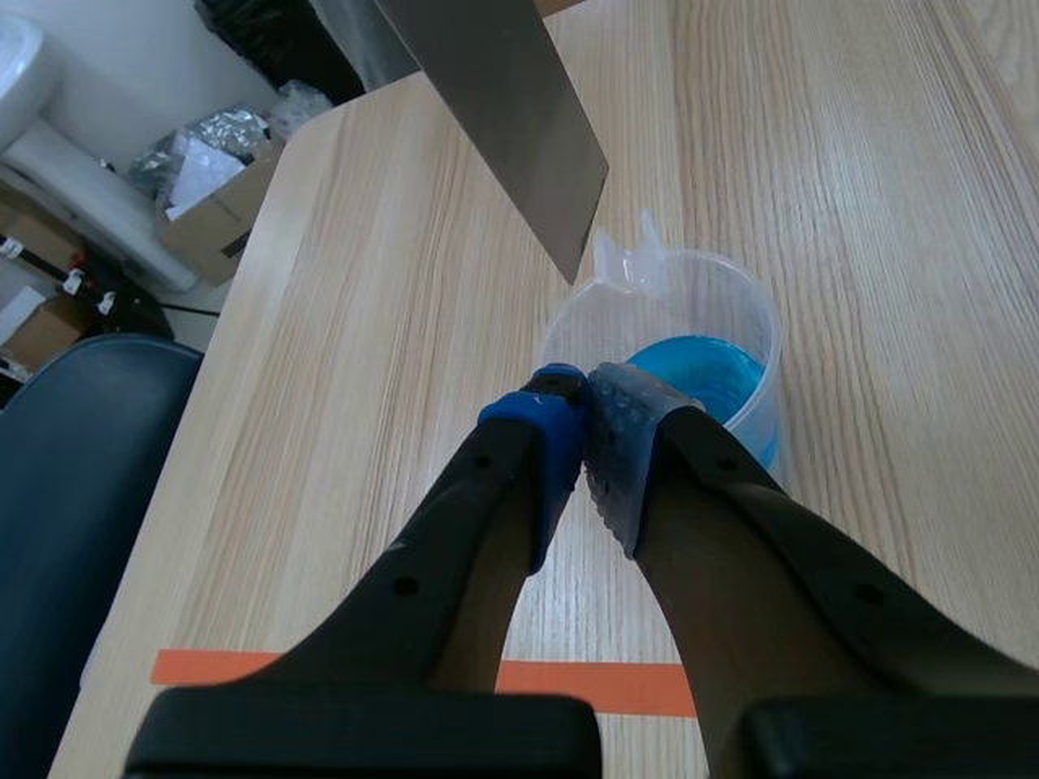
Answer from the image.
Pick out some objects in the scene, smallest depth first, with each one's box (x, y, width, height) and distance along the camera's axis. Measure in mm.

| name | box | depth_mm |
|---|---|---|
| orange tape strip | [151, 649, 544, 68] | 265 |
| clear plastic cup | [541, 213, 241, 259] | 281 |
| blue liquid | [628, 336, 150, 131] | 283 |
| dark blue chair | [0, 334, 201, 445] | 492 |
| white sink | [0, 13, 198, 278] | 1789 |
| cardboard box | [0, 287, 93, 85] | 1819 |
| cardboard box | [0, 182, 83, 99] | 1894 |
| cardboard box | [156, 141, 125, 143] | 2025 |
| black trash bag | [195, 0, 169, 105] | 2036 |
| clear plastic bag | [269, 81, 64, 62] | 2072 |

